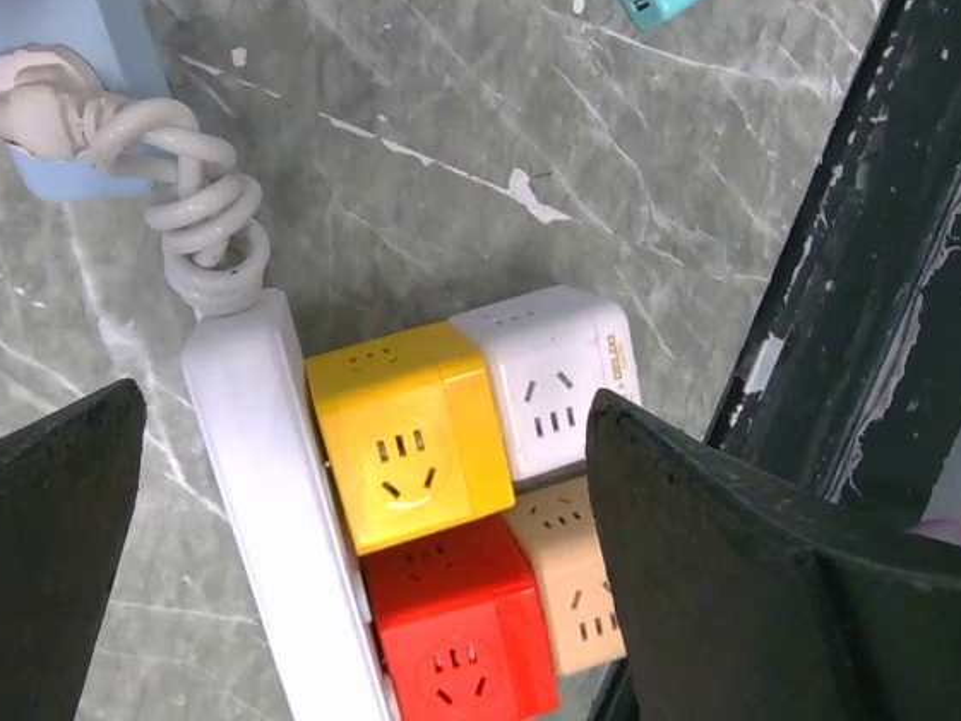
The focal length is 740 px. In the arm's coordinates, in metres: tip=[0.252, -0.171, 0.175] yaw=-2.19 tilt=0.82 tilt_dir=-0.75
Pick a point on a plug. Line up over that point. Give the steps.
Plug: pixel (399, 387)
Where the gripper would land: (328, 326)
Gap right in the image ≈ 0.021 m
Gap up in the image ≈ -0.014 m
Image right, in the arm's axes = (cos(yaw), sin(yaw)) = (cos(-2.19), sin(-2.19)) = (-0.580, -0.814)
Image up, in the arm's axes = (-sin(yaw), cos(yaw)) = (0.814, -0.580)
Move = gap right × image right + gap up × image up = 0.021 × (-0.580, -0.814) + (-0.014) × (0.814, -0.580) = (-0.024, -0.009) m
Goal = tip + move = (0.252, -0.171) + (-0.024, -0.009) = (0.228, -0.180) m
Distance to move = √((-0.024)² + (-0.009)²) = 0.026 m
Already lined up (within 0.02 m)? 0.026 ≥ 0.02, so no
